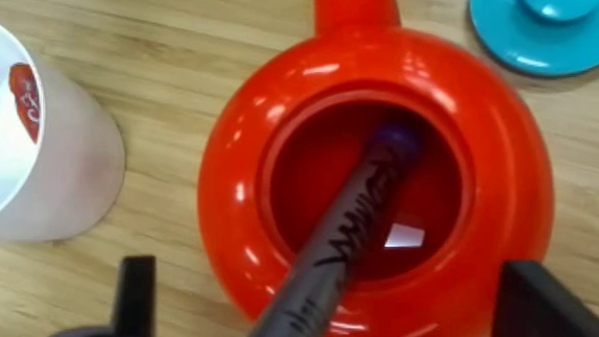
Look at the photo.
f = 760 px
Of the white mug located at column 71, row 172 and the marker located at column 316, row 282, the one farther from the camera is the white mug.
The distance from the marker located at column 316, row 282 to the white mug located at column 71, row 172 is 11 cm.
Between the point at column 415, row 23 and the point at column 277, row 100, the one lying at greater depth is the point at column 415, row 23.
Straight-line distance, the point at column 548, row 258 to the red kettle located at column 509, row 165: 8 cm.
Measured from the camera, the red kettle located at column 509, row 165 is 21 cm away.
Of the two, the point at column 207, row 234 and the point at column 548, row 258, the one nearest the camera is the point at column 207, row 234.
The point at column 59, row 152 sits 24 cm from the camera.
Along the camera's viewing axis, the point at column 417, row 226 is 24 cm out.
